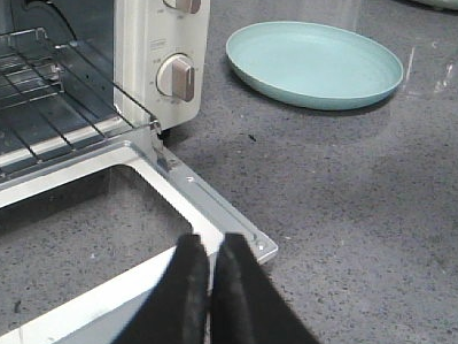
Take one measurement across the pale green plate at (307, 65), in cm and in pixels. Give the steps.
True span ≈ 19.3 cm
Edges: (226, 50), (399, 81)
Span in the image = sqrt((399 - 226)^2 + (81 - 50)^2) = 176 px
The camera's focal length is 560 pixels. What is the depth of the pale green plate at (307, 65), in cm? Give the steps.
Distance from the camera = focal length * true span / span in the image = 560 * 19.3 / 176 = 61.4 cm
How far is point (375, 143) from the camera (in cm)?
53.6
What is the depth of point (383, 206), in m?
0.458
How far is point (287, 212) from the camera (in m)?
0.441
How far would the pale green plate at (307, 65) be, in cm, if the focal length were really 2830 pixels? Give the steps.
Distance from the camera = focal length * true span / span in the image = 2830 * 19.3 / 176 = 310.3 cm
